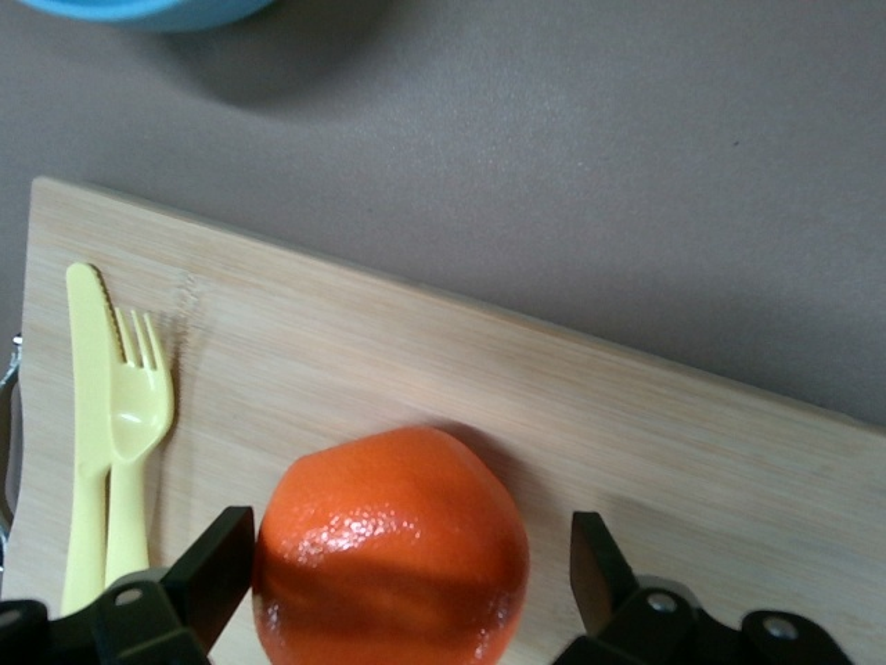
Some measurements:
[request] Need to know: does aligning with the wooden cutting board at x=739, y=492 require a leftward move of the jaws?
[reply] no
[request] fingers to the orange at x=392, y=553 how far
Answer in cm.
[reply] The distance from the fingertips to the orange at x=392, y=553 is 3.8 cm.
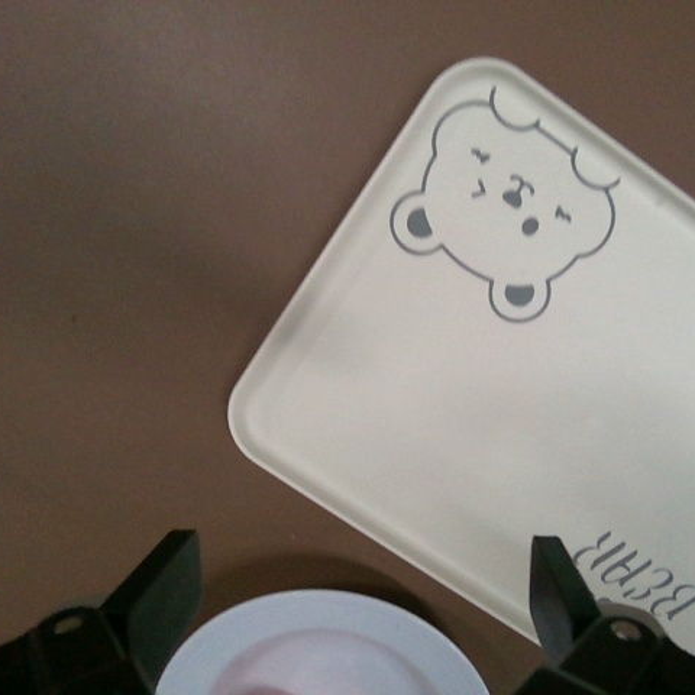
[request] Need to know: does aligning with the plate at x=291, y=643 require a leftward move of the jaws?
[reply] yes
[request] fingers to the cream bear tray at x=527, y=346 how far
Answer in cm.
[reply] The distance from the fingertips to the cream bear tray at x=527, y=346 is 19.6 cm.
